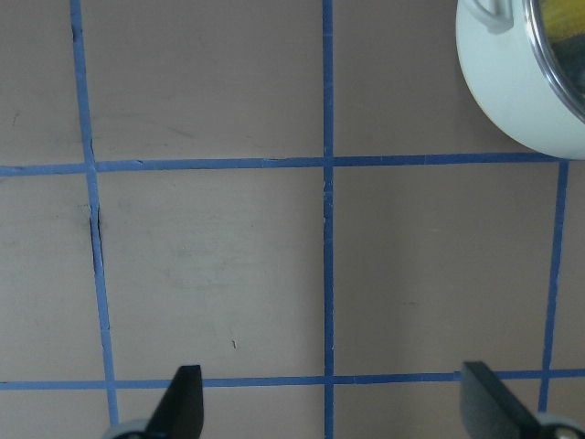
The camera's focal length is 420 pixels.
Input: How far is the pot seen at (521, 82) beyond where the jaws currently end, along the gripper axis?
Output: 16.2 cm
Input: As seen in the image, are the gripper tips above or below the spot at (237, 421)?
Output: above
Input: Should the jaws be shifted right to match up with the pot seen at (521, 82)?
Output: yes
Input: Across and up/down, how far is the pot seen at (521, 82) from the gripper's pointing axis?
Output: 15.3 cm right and 14.2 cm up
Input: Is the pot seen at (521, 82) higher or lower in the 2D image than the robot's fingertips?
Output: higher
